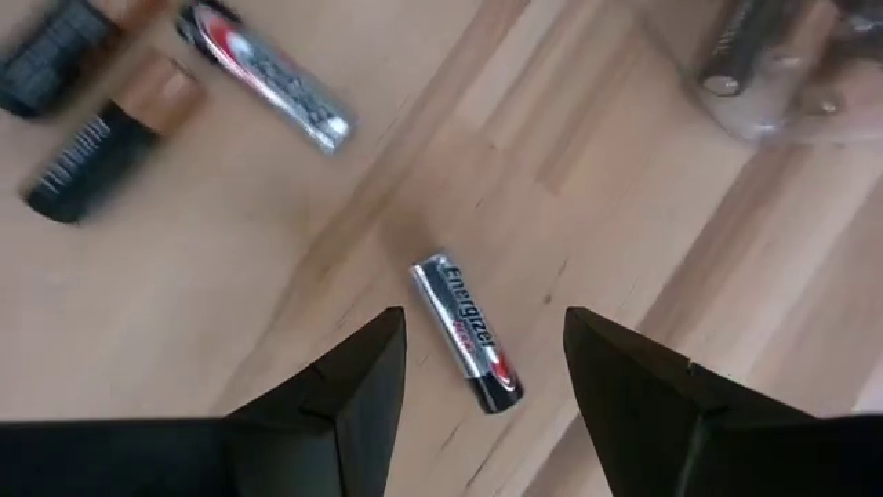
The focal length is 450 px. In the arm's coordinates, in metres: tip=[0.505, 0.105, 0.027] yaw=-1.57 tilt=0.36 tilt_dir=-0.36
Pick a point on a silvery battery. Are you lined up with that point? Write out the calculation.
Silvery battery: at (469, 333)
Going straight down, the gripper lands at: (475, 310)
Error right in the image ≈ -0.002 m
Error up in the image ≈ -0.007 m
Image right, in the arm's axes = (cos(yaw), sin(yaw)) = (cos(-1.57), sin(-1.57)) = (0.001, -1.000)
Image up, in the arm's axes = (-sin(yaw), cos(yaw)) = (1.000, 0.001)
Move = error right × image right + error up × image up = -0.002 × (0.001, -1.000) + (-0.007) × (1.000, 0.001) = (-0.007, 0.002) m
New position = tip + move = (0.505, 0.105) + (-0.007, 0.002) = (0.498, 0.107) m
Length of the move = √((-0.007)² + 0.002²) = 0.007 m
Lined up (within 0.02 m)? 0.007 < 0.02, so yes
